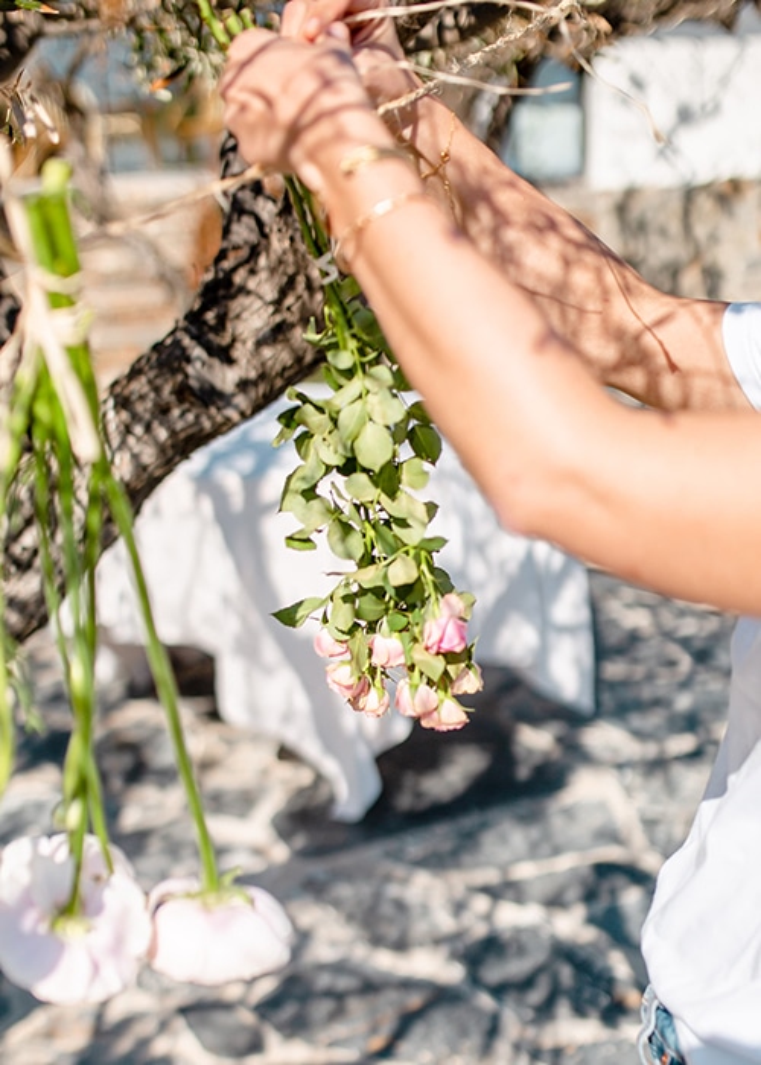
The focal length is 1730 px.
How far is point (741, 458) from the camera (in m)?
1.00
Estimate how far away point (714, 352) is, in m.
1.47
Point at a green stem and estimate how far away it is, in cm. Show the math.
Location: (166, 688)
Opposite edges: (111, 478), (215, 889)
Size in the image = sqrt((215 - 111)^2 + (889 - 478)^2) = 424 px
Actual size ≈ 23.0 cm
Distance from the camera = focal length * actual size / size in the image = 1730 * 23.0 / 424 = 93.8 cm
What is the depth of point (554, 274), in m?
1.50
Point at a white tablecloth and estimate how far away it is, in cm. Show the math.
Location: (257, 578)
Opposite edges: (102, 560), (591, 647)
Size in the image = sqrt((591 - 102)^2 + (647 - 560)^2) = 497 px
Actual size ≈ 94.6 cm
Distance from the camera = focal length * actual size / size in the image = 1730 * 94.6 / 497 = 329.3 cm
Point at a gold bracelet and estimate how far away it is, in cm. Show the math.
Location: (369, 219)
Opposite edges: (334, 253), (420, 190)
Size in the image = sqrt((420 - 334)^2 + (253 - 190)^2) = 107 px
Actual size ≈ 6.3 cm
Distance from the camera = focal length * actual size / size in the image = 1730 * 6.3 / 107 = 101.9 cm
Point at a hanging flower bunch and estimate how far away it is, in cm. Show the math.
Location: (376, 528)
Opposite edges: (312, 232), (422, 724)
Size in the image = sqrt((422 - 312)^2 + (724 - 232)^2) = 504 px
Actual size ≈ 35.7 cm
Distance from the camera = focal length * actual size / size in the image = 1730 * 35.7 / 504 = 122.5 cm
